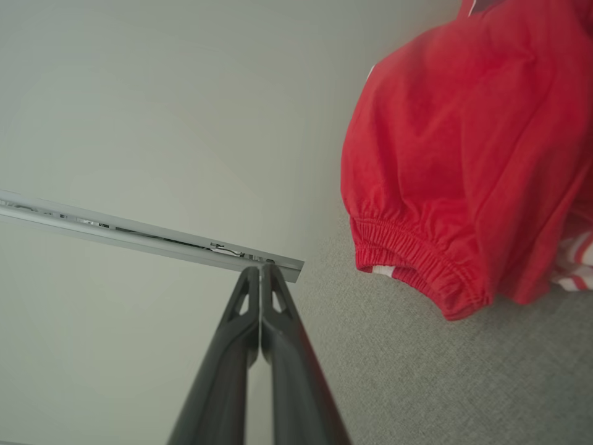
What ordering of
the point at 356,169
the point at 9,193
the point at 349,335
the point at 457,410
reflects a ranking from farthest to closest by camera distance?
1. the point at 9,193
2. the point at 349,335
3. the point at 356,169
4. the point at 457,410

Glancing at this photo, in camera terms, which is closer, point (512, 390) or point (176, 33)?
point (512, 390)

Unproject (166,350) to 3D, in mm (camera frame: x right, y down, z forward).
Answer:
(-390, 384, 852)

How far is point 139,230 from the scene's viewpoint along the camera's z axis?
708 millimetres

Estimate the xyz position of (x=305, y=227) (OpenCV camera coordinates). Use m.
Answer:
(0.021, 0.014, 0.787)

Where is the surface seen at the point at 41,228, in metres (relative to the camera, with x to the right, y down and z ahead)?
(-0.595, 0.011, 0.639)

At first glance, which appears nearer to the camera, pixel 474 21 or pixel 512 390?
pixel 512 390

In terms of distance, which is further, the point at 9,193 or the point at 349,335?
the point at 9,193

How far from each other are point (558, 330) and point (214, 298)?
0.766m

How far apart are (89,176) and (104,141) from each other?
0.089m

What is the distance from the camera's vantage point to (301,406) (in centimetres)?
5.6

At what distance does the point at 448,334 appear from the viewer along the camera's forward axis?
19.8 centimetres

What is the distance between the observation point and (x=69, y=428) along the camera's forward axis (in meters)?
0.910

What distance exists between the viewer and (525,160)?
140 millimetres

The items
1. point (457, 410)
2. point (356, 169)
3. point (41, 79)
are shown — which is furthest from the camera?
point (41, 79)

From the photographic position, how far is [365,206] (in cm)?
22.1

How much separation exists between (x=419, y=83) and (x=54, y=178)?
0.741 meters

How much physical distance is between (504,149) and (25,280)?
3.171 feet

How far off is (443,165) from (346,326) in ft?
0.579

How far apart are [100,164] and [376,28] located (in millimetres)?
630

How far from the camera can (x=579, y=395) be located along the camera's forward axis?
0.134 m

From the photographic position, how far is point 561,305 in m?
0.152

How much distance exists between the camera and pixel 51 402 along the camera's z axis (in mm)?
852
